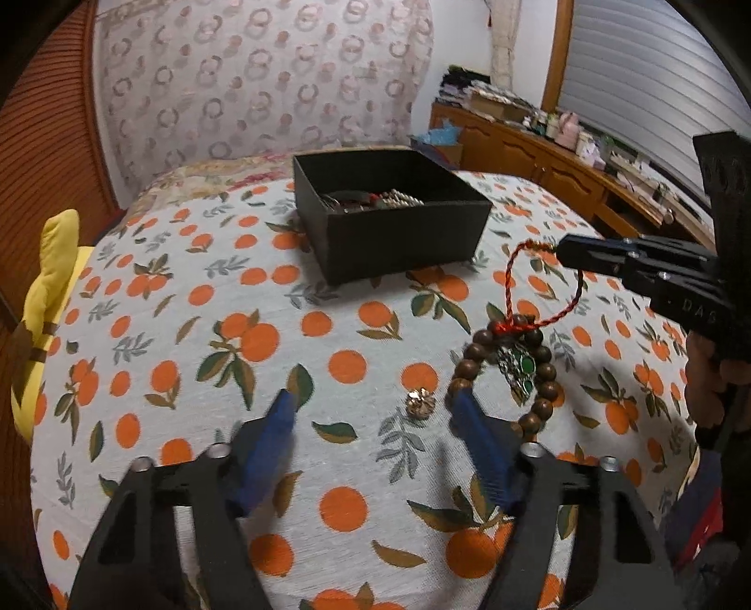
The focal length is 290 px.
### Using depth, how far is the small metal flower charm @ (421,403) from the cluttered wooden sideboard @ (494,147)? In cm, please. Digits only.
184.7

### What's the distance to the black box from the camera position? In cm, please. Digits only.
18.1

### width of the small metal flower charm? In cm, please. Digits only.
1.6

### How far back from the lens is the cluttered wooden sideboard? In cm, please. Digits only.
144.0

